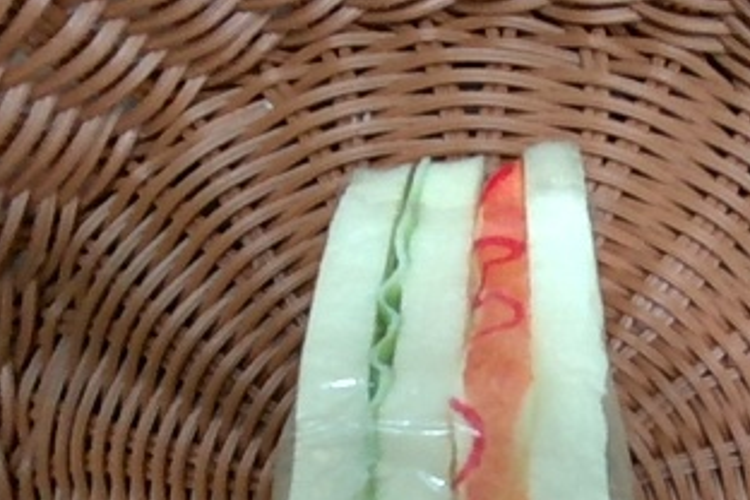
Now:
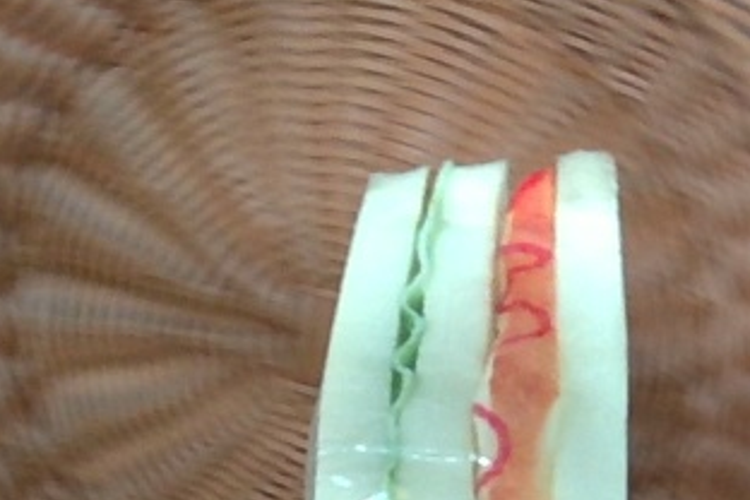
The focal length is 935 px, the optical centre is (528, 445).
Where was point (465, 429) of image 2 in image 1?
moved
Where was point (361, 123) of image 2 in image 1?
hidden
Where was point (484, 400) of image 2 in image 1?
moved
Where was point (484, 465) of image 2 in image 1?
moved
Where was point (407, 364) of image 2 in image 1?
moved
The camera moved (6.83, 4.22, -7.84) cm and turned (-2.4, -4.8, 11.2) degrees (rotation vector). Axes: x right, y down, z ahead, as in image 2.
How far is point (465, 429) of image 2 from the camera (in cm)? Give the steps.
In image 1: it moved, so can't triangulate
Depth ≈ 13.4 cm
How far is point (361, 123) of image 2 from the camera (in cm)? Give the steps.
In image 1: hidden, so can't triangulate
Depth ≈ 27.6 cm
